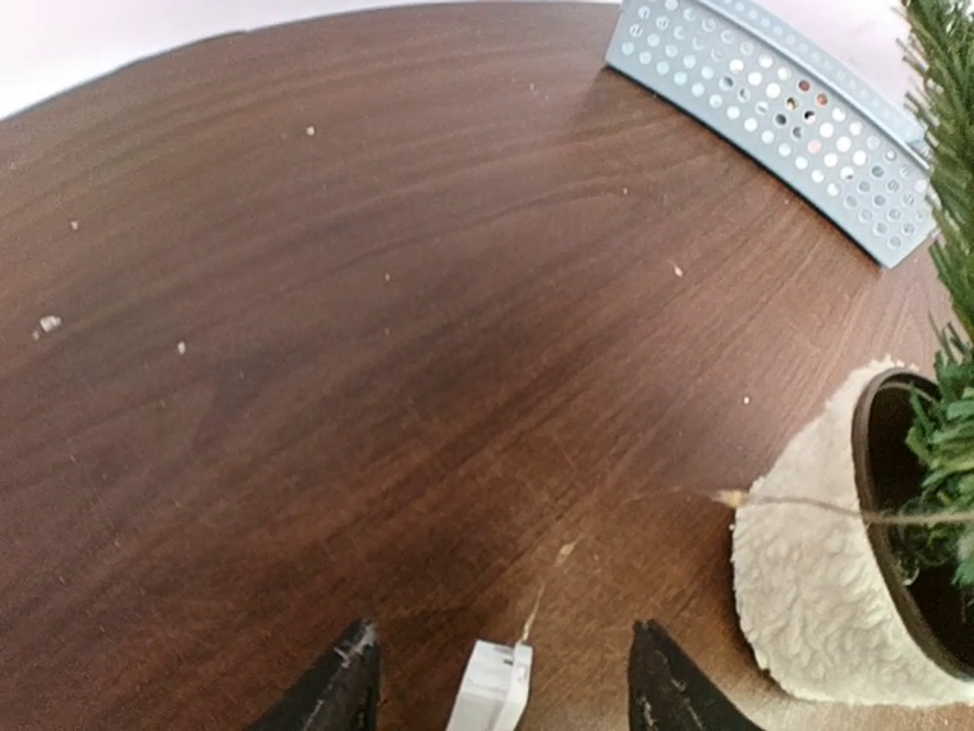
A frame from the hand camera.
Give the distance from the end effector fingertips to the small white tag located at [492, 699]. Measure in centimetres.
1.3 cm in a straight line.
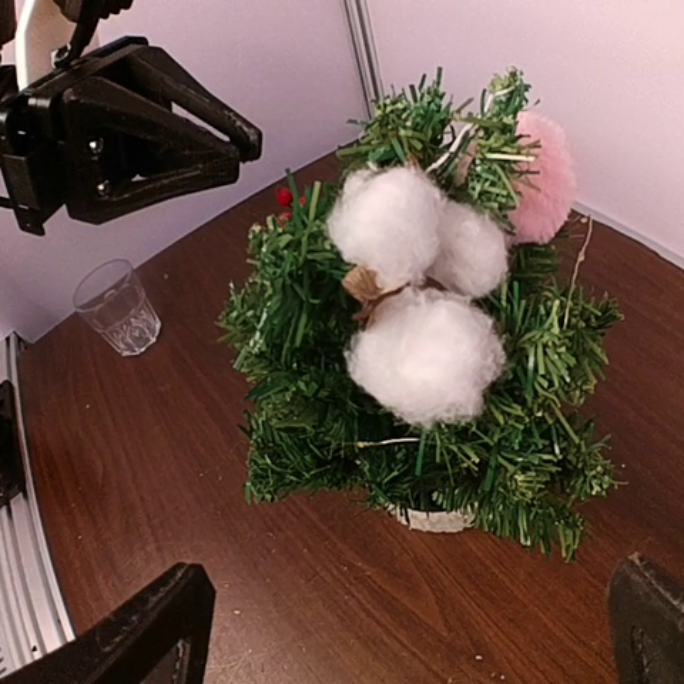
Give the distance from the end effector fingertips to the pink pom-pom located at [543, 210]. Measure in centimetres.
15.5 cm in a straight line.
